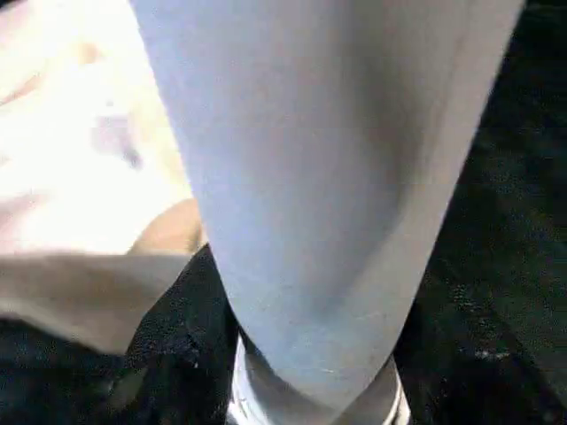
Which is nearest the camera out of the point at (459,353) and the point at (523,239)?
=> point at (459,353)
The leg at pixel (328,176) — depth (meters)? Digits only.
=> 0.054
Work out how far the point at (328,70) is from the camera's viewpoint. Use meters. Digits only.
=> 0.045
Would you say the point at (330,91) lies more than 0.019 m from where the camera is? Answer yes or no.
=> yes
